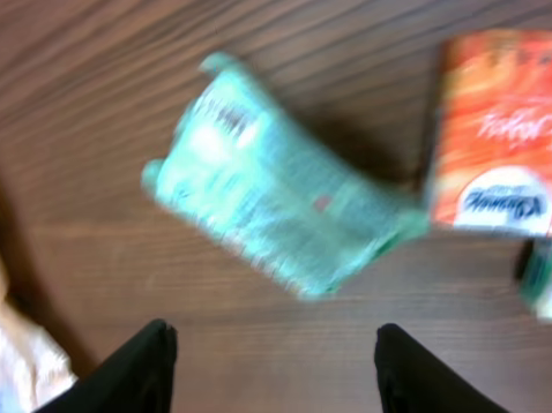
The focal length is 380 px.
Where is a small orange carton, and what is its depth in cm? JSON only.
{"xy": [524, 76], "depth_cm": 13.2}
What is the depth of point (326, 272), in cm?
17.2
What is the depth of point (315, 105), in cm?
17.8
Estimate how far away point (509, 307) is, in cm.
19.0
